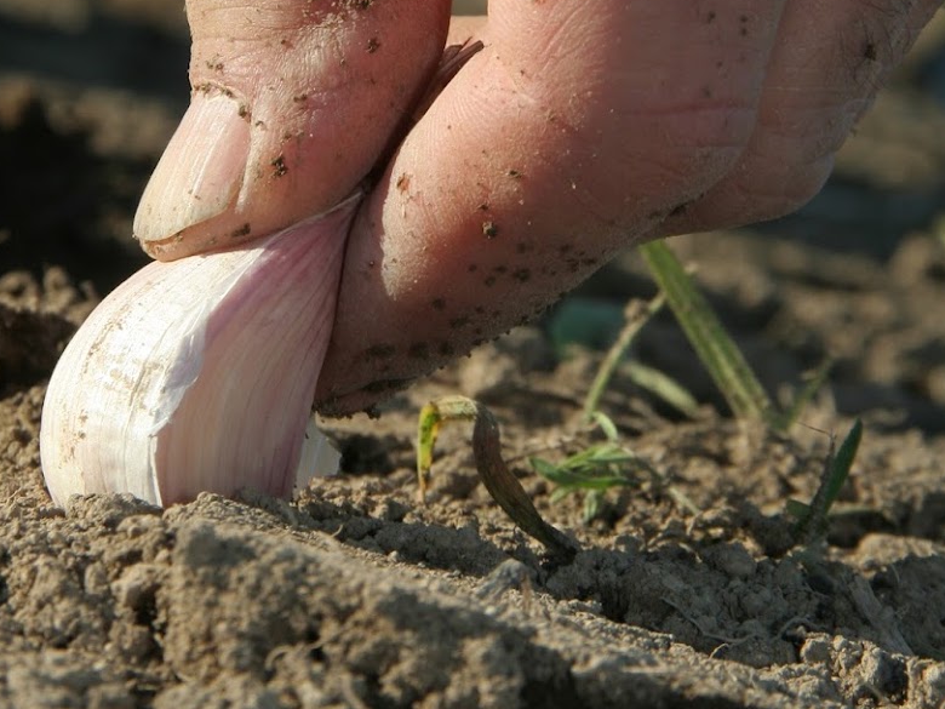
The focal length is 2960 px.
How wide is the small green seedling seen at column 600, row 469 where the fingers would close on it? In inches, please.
around 0.5 inches
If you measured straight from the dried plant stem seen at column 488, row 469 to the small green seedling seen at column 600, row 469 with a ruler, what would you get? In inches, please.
around 0.9 inches
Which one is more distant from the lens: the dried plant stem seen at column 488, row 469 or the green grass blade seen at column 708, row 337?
the green grass blade
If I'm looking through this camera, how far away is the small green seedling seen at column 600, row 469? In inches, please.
around 10.8 inches
